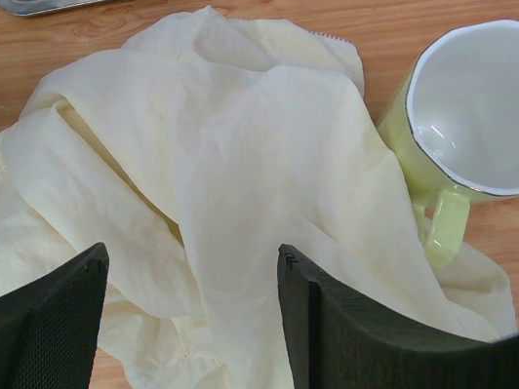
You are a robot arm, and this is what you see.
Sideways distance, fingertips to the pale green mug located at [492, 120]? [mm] Roughly 178 mm right for the pale green mug located at [492, 120].
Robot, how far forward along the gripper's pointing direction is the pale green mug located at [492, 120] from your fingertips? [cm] That'd be 12.1 cm.
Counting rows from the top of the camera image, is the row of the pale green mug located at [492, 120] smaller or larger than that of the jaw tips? The row number is smaller for the pale green mug located at [492, 120].
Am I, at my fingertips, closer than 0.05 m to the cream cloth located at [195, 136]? No.
